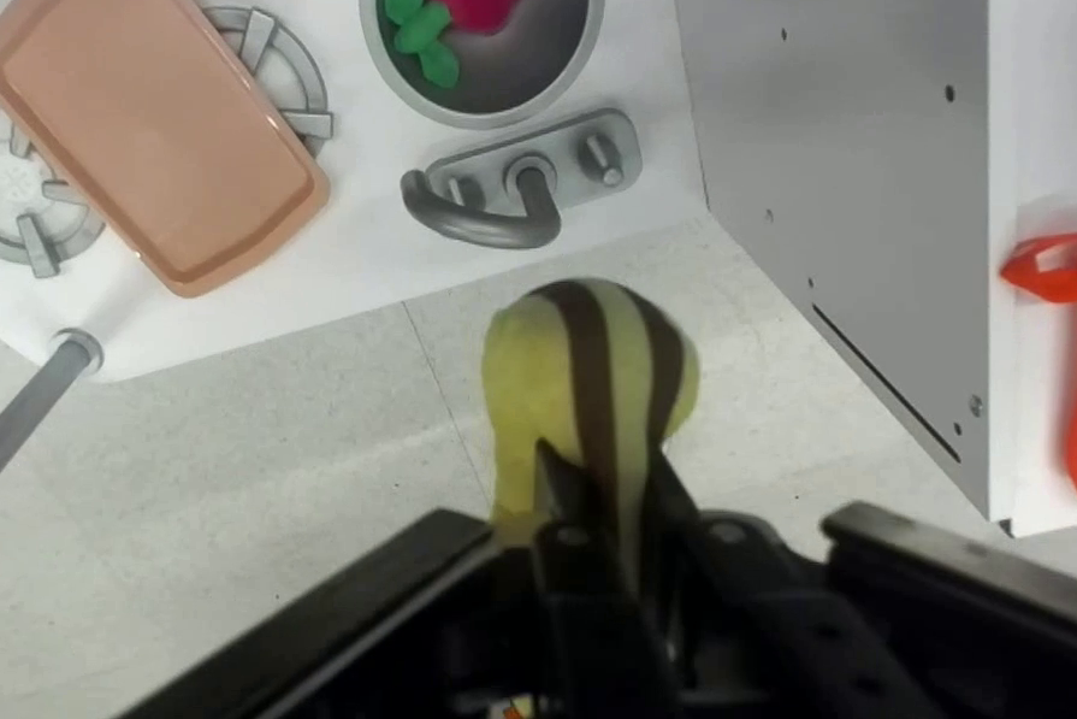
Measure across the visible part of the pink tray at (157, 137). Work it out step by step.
Physical size: about 15.1 cm
Edges: (75, 187), (230, 47)
Apparent size = sqrt((230 - 75)^2 + (187 - 47)^2) = 209 px
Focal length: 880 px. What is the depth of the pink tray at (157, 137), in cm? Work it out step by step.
Depth = focal length * physical size / apparent size = 880 * 15.1 / 209 = 63.6 cm
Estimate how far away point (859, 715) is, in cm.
8.4
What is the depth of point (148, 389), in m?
1.29
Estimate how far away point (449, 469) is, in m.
1.34
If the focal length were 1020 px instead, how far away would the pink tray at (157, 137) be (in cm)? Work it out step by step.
Depth = focal length * physical size / apparent size = 1020 * 15.1 / 209 = 73.7 cm
